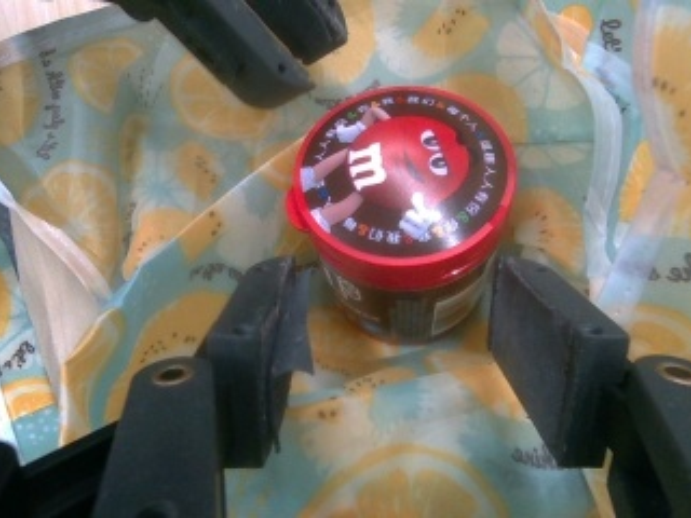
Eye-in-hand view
<question>How far off is the spot at (452, 130) from the spot at (620, 421)?
A. 3.8in B. 2.1in</question>
<answer>A. 3.8in</answer>
<question>How far away from the viewer does the spot at (450, 307) sit?
A. 6.2in B. 12.0in</question>
<answer>A. 6.2in</answer>
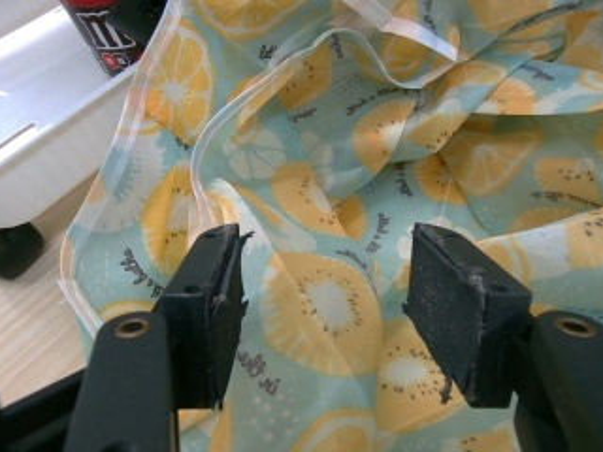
<question>How far off is the spot at (31, 113) from the spot at (360, 121)?
A. 8.6in B. 44.6in C. 25.8in D. 14.9in</question>
<answer>A. 8.6in</answer>
<question>How far away from the viewer does the spot at (345, 420) sit?
A. 4.0in B. 5.8in C. 8.3in D. 12.1in</question>
<answer>A. 4.0in</answer>
